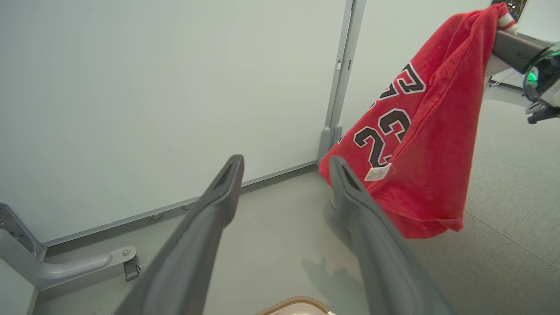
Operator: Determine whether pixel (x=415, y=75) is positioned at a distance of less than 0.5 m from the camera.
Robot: Yes
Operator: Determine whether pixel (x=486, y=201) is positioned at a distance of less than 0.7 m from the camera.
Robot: Yes
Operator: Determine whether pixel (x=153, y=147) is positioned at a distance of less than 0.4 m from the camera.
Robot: No
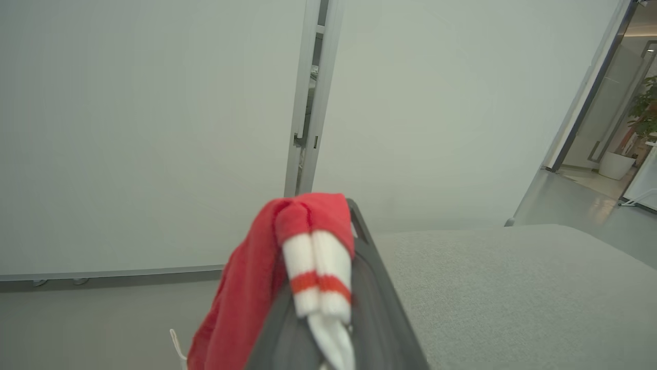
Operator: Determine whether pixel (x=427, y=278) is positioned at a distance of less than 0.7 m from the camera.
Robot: Yes
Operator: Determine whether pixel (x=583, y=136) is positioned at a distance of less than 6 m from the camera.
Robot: Yes
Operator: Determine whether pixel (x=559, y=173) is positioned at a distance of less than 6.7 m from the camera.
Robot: Yes
